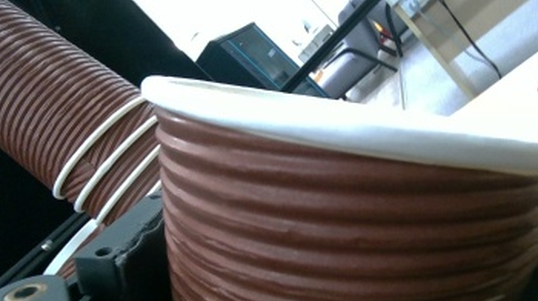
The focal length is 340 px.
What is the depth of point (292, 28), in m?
4.531
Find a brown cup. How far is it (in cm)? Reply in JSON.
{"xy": [354, 260], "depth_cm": 5.1}
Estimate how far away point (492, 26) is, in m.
1.342
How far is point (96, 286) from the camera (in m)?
0.064
